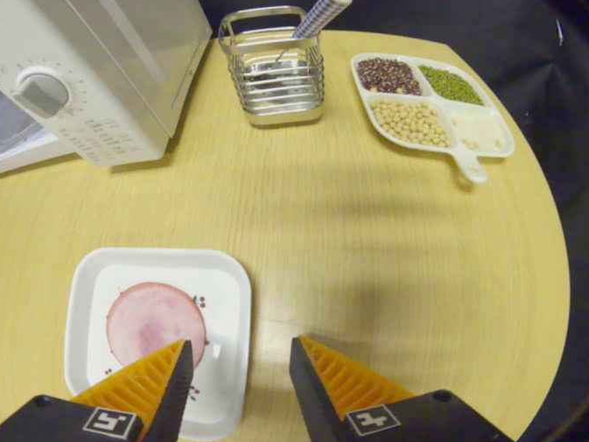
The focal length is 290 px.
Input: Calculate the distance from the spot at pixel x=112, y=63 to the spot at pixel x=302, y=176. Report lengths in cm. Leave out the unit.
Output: 17.0
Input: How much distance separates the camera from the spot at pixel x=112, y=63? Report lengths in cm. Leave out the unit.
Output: 13.1
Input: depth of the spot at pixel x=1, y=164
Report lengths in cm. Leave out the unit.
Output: 21.9
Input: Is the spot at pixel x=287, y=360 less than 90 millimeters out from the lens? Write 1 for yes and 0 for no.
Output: 0
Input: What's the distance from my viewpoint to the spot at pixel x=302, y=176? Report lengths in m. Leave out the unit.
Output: 0.216
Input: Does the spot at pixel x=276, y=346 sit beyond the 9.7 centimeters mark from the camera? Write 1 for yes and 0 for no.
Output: 1
